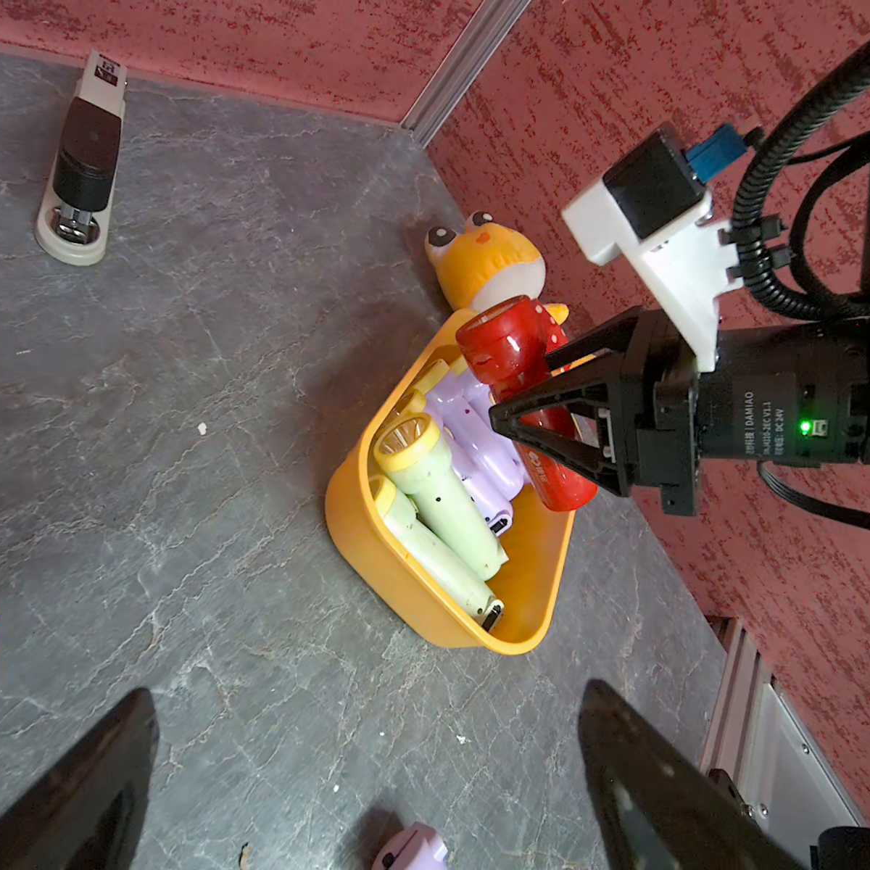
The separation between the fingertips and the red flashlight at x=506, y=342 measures 8.3 inches.
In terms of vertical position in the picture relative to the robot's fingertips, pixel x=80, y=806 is further down.
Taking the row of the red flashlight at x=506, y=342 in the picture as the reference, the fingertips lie below it.
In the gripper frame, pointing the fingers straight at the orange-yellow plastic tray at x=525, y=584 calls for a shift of 4.3 inches to the right and 6.1 inches down.
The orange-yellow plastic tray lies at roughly 13.5 inches from the camera.
